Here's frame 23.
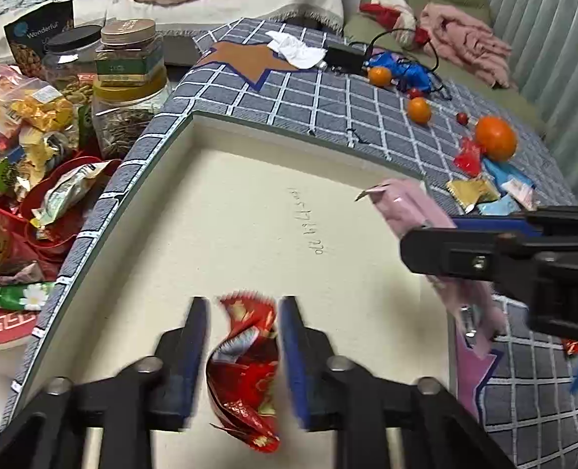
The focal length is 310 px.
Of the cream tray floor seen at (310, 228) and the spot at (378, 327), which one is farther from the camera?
cream tray floor seen at (310, 228)
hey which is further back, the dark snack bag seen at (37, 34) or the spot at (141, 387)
dark snack bag seen at (37, 34)
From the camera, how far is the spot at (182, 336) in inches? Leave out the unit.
3.6
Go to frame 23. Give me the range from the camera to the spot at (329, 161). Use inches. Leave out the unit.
9.8
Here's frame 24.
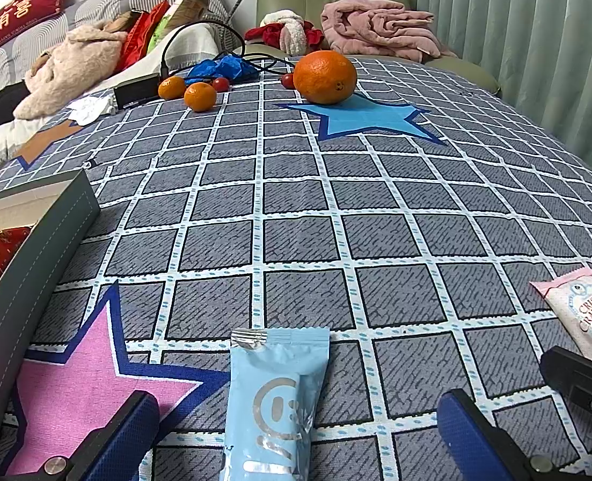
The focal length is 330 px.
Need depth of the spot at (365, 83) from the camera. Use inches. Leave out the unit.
16.7
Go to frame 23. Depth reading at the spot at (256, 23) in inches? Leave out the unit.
19.6
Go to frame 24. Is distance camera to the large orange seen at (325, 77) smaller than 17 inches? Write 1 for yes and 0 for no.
1
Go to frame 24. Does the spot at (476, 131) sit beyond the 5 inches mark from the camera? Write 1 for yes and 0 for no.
1
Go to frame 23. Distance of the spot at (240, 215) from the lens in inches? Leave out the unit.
8.4
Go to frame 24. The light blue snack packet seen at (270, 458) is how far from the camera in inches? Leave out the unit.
3.1
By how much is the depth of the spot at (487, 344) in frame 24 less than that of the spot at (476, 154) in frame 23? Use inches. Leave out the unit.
8.7
